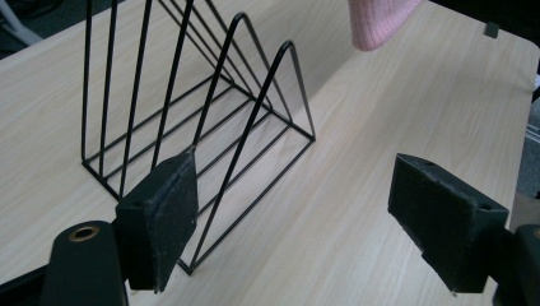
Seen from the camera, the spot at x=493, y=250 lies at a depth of 0.066 m.
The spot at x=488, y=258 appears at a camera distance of 0.067 m.
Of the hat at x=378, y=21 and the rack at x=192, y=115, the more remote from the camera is the rack.
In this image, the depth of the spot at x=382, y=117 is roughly 0.356 m.
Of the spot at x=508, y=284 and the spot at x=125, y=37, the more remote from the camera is the spot at x=125, y=37.
